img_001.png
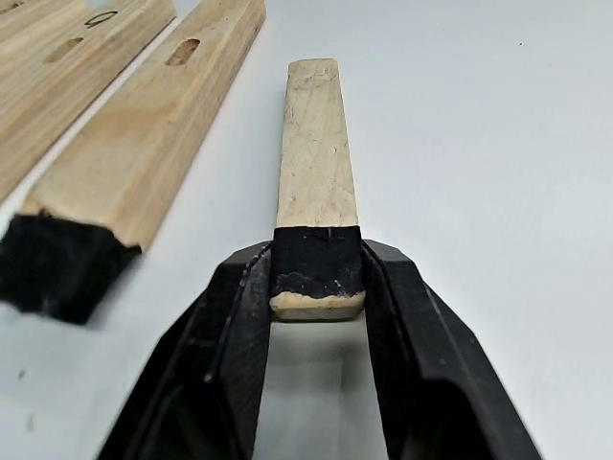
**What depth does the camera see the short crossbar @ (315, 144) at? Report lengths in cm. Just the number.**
12.0

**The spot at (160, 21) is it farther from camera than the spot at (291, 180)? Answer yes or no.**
yes

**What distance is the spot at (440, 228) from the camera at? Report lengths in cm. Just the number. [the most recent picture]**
11.4

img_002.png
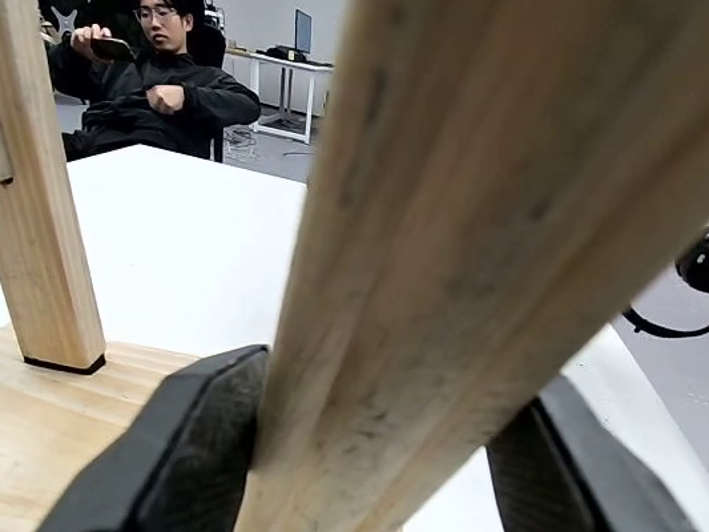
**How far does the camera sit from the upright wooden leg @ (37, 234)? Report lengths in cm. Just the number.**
18.5

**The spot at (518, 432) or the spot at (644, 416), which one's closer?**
spot at (518, 432)

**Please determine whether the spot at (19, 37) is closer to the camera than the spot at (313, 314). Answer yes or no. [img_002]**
no

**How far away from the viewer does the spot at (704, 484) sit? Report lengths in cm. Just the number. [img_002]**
24.7

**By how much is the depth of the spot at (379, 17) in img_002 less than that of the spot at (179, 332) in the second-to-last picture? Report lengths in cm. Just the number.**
2.3

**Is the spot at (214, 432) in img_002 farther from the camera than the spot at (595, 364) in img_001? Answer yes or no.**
no

